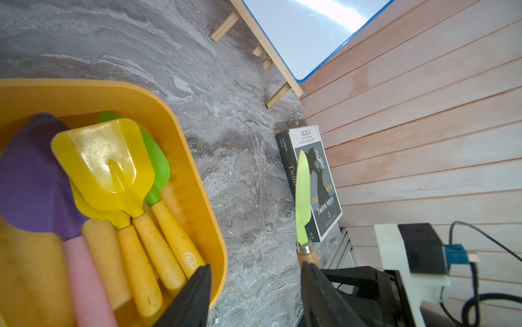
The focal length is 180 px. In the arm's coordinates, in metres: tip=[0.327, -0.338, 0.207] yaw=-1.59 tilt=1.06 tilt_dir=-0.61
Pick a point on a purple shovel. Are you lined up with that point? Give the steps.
Purple shovel: at (39, 208)
Spot straight below the gripper: (152, 253)
Gap right in the picture ≈ -0.098 m
Gap up in the picture ≈ 0.040 m
Picture right, in the arm's axes = (cos(yaw), sin(yaw)) = (cos(-1.59), sin(-1.59)) = (-0.019, -1.000)
Picture up, in the arm's axes = (-sin(yaw), cos(yaw)) = (1.000, -0.019)
Move = gap right × picture right + gap up × picture up = -0.098 × (-0.019, -1.000) + 0.040 × (1.000, -0.019) = (0.042, 0.097) m
New position = tip + move = (0.327, -0.338) + (0.042, 0.097) = (0.369, -0.241) m
Length of the move = √(0.042² + 0.097²) = 0.106 m
Lined up (within 0.02 m)? 0.106 ≥ 0.02, so no
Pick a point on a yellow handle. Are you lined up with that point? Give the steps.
Yellow handle: at (189, 258)
Spot straight below the gripper: (152, 253)
Gap right in the picture ≈ 0.038 m
Gap up in the picture ≈ -0.006 m
Picture right, in the arm's axes = (cos(yaw), sin(yaw)) = (cos(-1.59), sin(-1.59)) = (-0.019, -1.000)
Picture up, in the arm's axes = (-sin(yaw), cos(yaw)) = (1.000, -0.019)
Move = gap right × picture right + gap up × picture up = 0.038 × (-0.019, -1.000) + (-0.006) × (1.000, -0.019) = (-0.007, -0.038) m
New position = tip + move = (0.327, -0.338) + (-0.007, -0.038) = (0.320, -0.376) m
Length of the move = √((-0.007)² + (-0.038)²) = 0.039 m
Lined up (within 0.02 m)? 0.039 ≥ 0.02, so no
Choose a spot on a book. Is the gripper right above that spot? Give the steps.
Book: at (300, 139)
Spot straight below the gripper: (152, 253)
Gap right in the picture ≈ 0.302 m
Gap up in the picture ≈ 0.237 m
Picture right, in the arm's axes = (cos(yaw), sin(yaw)) = (cos(-1.59), sin(-1.59)) = (-0.019, -1.000)
Picture up, in the arm's axes = (-sin(yaw), cos(yaw)) = (1.000, -0.019)
Move = gap right × picture right + gap up × picture up = 0.302 × (-0.019, -1.000) + 0.237 × (1.000, -0.019) = (0.231, -0.307) m
New position = tip + move = (0.327, -0.338) + (0.231, -0.307) = (0.558, -0.645) m
Length of the move = √(0.231² + (-0.307)²) = 0.384 m
Lined up (within 0.02 m)? 0.384 ≥ 0.02, so no
